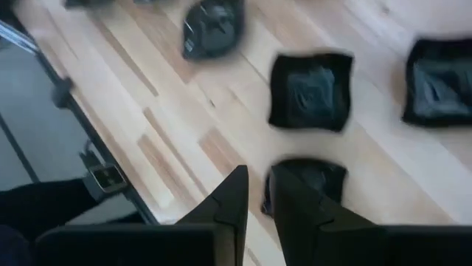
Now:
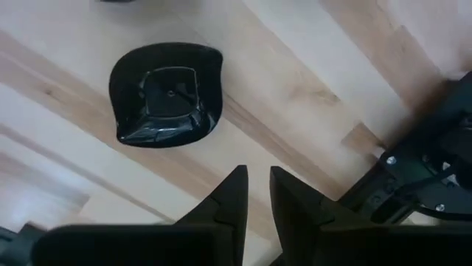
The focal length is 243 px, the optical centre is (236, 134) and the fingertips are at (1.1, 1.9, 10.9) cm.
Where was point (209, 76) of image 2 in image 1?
[333, 183]
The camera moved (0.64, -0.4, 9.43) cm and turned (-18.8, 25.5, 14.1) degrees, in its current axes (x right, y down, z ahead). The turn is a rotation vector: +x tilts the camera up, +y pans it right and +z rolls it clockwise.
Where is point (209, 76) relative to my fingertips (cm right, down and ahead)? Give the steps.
Match in image 1: (333, 183)
Lens distortion: small
Corrected for the turn = (333, 183) rotated by (18.8, -25.5, -14.1) degrees = (219, 91)
Shift in y = 91 - 76 = 15 px
Pixels from centre = 91 - 134 = -43 px
Depth = (focal length * move down - pixels from centre * move ahead) / shift = (243 * (-0.4) - (-43) * 9.43) / 15 = (-97.2 - (-405.49)) / 15 = 308.29 / 15 = 20.6 cm
Right of the camera = (x - centre x) * depth / focal length = (209 - 236) * 20.6 / 243 = -2.3 cm
Down from the camera = (y - centre y) * depth / focal length = (76 - 134) * 20.6 / 243 = -4.9 cm
Offset = (right, down, depth) - fingertips = (-2.3, -4.9, 20.6) - (1.1, 1.9, 10.9) = (-3.4, -6.8, 9.7) cm
Would closing now pinch that exact spot? no
